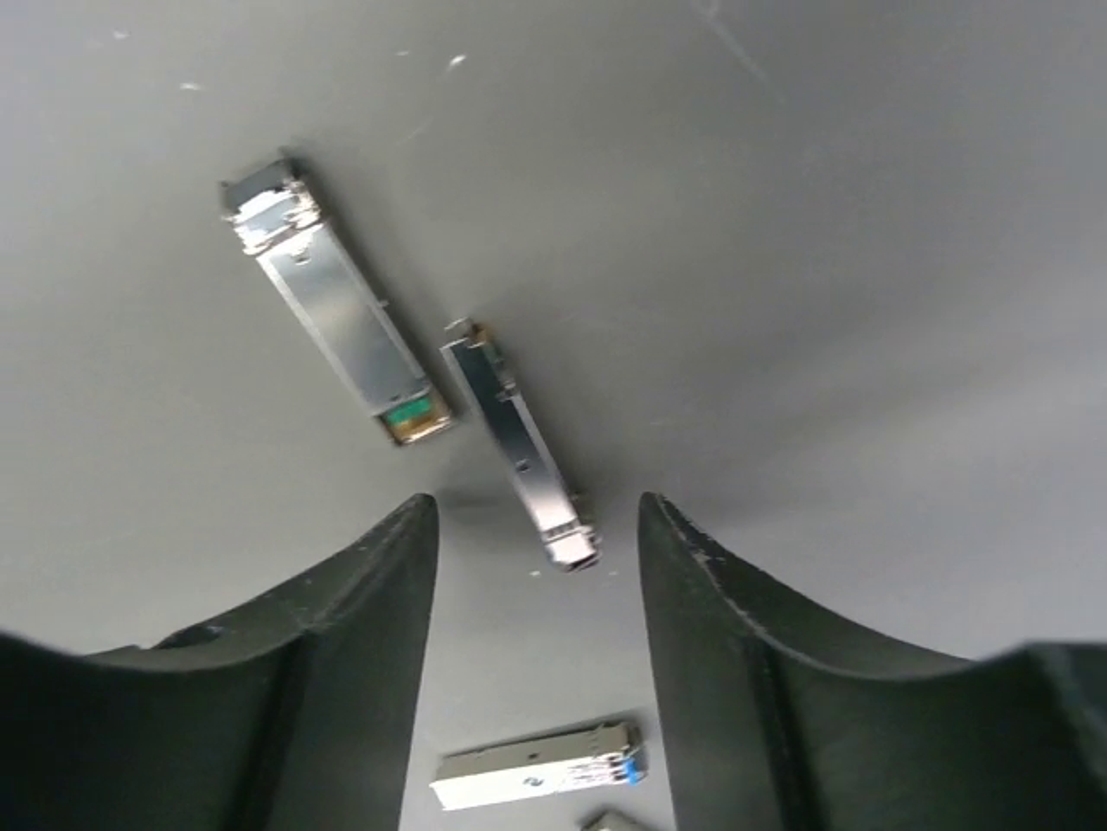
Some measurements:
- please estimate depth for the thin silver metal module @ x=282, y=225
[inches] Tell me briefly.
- 4.7 inches or so.
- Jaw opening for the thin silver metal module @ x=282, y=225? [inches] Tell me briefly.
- 0.6 inches
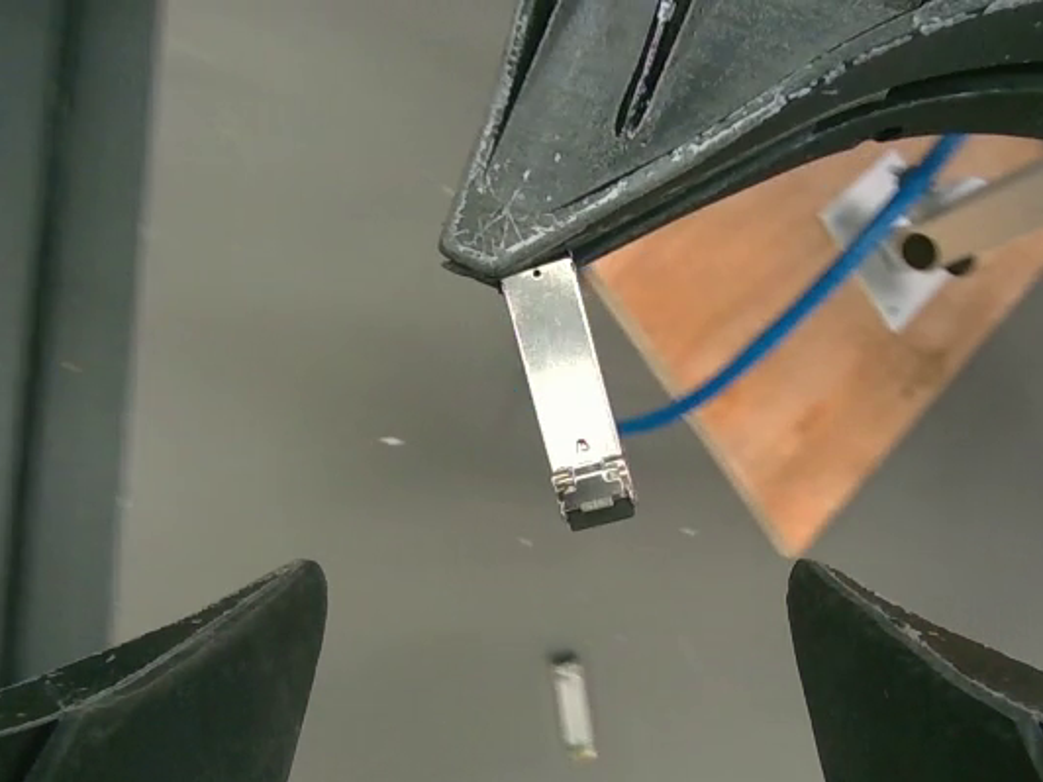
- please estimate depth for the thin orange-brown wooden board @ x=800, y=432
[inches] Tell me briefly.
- 19.6 inches or so.
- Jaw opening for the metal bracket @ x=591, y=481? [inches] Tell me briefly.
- 0.5 inches
